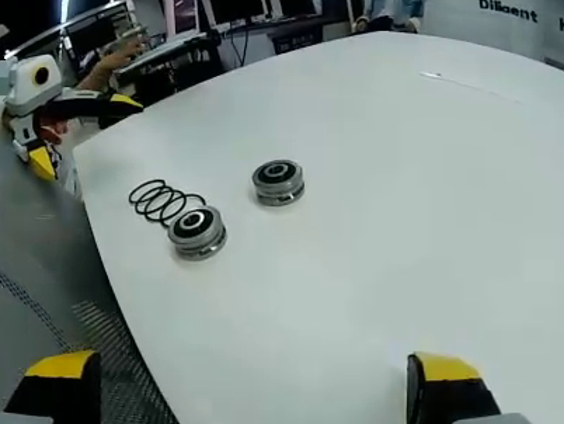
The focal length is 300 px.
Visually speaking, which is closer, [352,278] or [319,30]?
[352,278]

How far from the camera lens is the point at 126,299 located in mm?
185

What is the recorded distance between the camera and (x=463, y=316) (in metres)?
0.137

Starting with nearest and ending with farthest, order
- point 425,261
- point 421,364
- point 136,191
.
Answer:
point 421,364 → point 425,261 → point 136,191

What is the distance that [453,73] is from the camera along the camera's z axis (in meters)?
0.470

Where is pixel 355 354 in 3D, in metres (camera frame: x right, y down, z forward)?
(0.039, 0.071, 0.136)

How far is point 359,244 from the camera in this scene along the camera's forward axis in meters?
0.192

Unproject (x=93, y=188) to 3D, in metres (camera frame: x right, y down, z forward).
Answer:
(-0.247, -0.032, 0.336)

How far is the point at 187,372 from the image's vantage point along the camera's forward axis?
13.9cm

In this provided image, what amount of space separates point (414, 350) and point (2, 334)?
0.722 ft

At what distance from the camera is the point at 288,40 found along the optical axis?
6.544 ft

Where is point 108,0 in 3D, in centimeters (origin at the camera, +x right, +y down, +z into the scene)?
(-268.9, -354.0, 334.2)

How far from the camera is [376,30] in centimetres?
183.0

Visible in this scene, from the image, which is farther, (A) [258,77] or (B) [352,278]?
(A) [258,77]

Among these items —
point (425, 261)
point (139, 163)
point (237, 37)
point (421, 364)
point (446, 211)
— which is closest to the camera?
point (421, 364)

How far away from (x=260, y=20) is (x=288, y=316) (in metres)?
3.027

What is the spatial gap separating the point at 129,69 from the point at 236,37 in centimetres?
172.3

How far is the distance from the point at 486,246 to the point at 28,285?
1.046 feet

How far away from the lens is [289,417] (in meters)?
0.115

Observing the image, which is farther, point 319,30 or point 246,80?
point 319,30

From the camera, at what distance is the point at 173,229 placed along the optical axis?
0.207m

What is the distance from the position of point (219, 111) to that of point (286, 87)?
13.0 cm

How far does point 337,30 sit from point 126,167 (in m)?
2.416
